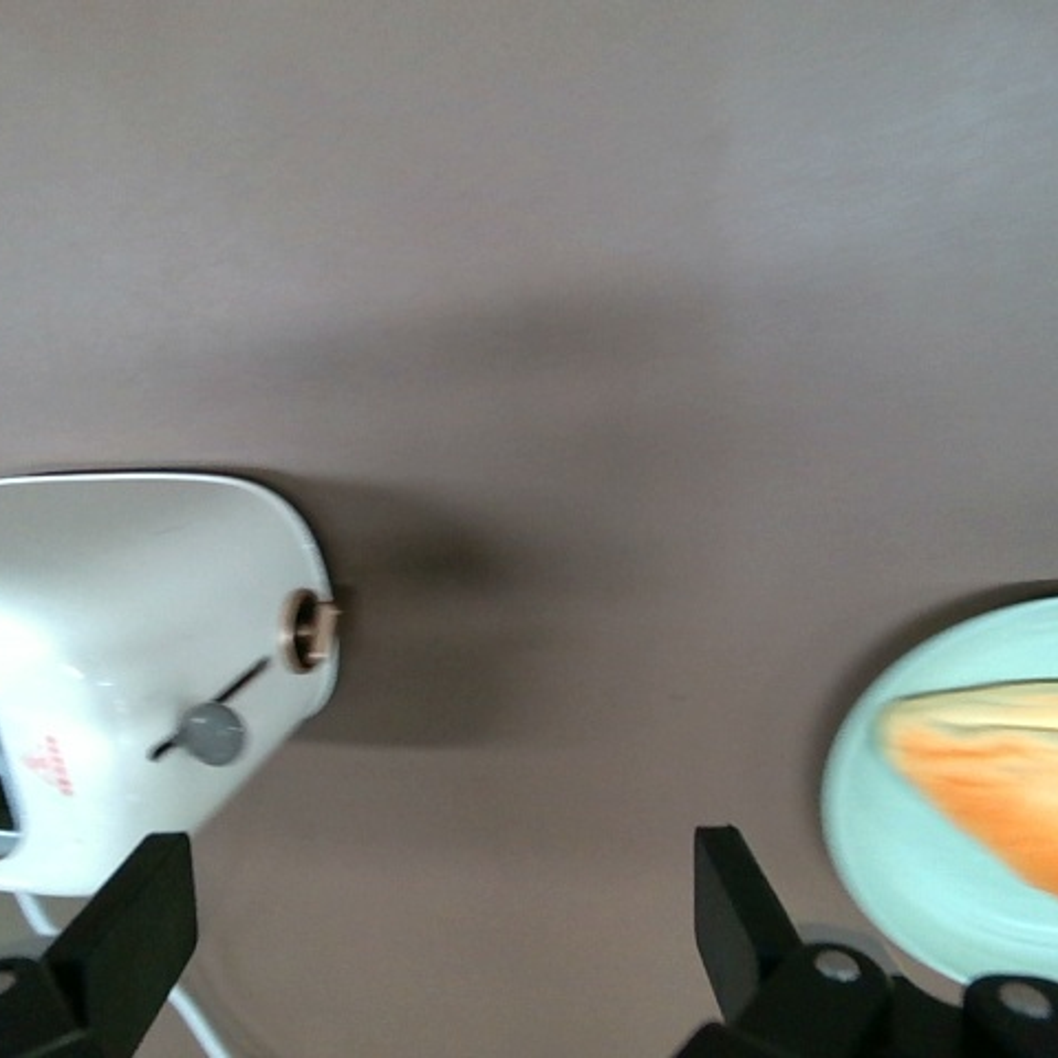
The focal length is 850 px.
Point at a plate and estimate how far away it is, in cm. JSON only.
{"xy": [891, 880], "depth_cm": 38.8}
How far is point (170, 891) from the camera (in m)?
0.129
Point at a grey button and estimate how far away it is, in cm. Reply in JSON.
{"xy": [214, 735], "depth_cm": 29.8}
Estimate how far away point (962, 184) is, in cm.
30.9
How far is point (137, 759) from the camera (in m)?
0.283
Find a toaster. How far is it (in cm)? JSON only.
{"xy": [76, 638], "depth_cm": 27.8}
